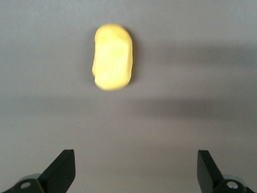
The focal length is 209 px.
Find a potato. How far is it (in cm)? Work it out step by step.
Position in the image: (113, 57)
Edges: (110, 90), (116, 24)
Apparent span = √((116 - 110)² + (90 - 24)²) = 66 px
Physical span ≈ 9.0 cm
Depth = focal length · physical span / apparent span = 209 · 9.0 / 66 = 28.5 cm
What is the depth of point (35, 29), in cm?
31.2
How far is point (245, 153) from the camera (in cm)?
34.9
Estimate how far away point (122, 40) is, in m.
0.276
